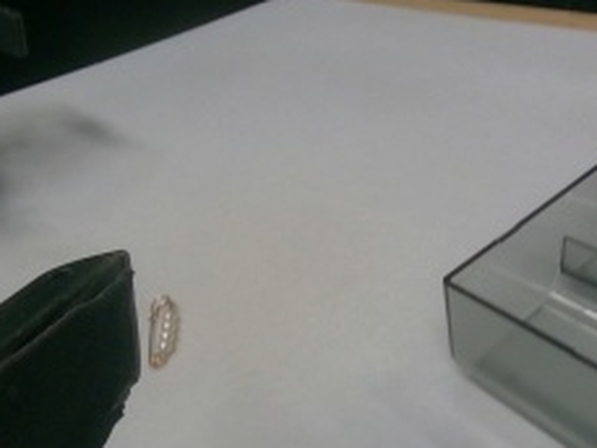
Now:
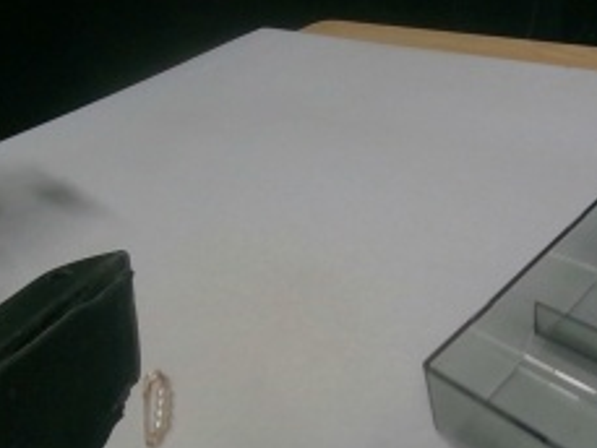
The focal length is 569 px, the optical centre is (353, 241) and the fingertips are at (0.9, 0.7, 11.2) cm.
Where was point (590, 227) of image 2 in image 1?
out of view
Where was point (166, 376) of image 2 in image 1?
[174, 303]
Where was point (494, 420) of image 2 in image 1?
[522, 339]
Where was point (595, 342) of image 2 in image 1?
out of view
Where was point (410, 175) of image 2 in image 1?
[437, 127]
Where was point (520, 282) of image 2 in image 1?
[551, 208]
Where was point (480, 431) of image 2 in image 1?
[500, 362]
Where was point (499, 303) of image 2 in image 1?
[529, 225]
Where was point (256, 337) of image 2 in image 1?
[269, 269]
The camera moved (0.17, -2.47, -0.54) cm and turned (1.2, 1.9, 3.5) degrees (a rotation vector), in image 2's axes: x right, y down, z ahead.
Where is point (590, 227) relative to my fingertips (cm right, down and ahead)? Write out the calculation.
In image 1: out of view, so can't triangulate
Depth by eye: about 22.7 cm
Right of the camera = (x - centre x) * depth / focal length = (590 - 353) * 22.7 / 569 = 9.5 cm
Down from the camera = (y - centre y) * depth / focal length = (227 - 241) * 22.7 / 569 = -0.6 cm
Offset = (right, down, depth) - fingertips = (9.5, -0.6, 22.7) - (0.9, 0.7, 11.2) = (8.6, -1.3, 11.5) cm
Between the fingers? no
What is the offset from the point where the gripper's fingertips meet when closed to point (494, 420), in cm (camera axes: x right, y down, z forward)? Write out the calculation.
In image 1: (522, 339)
Lens distortion: small
With the camera's turn undone = (522, 339) rotated by (-1.2, -1.9, -3.5) degrees = (508, 340)
Disparity in y = 340 - 420 = -80 px
Pixels from centre = 340 - 241 = 99 px
Depth = (focal length * move down - pixels from centre * move ahead) / disparity = (569 * (-2.47) - 99 * (-0.54)) / (-80) = (-1405.43 - (-53.46)) / (-80) = -1351.97 / (-80) = 16.9 cm
Right of the camera = (x - centre x) * depth / focal length = (494 - 353) * 16.9 / 569 = 4.2 cm
Down from the camera = (y - centre y) * depth / focal length = (420 - 241) * 16.9 / 569 = 5.3 cm
Offset = (right, down, depth) - fingertips = (4.2, 5.3, 16.9) - (0.9, 0.7, 11.2) = (3.3, 4.6, 5.7) cm
Between the fingers? no
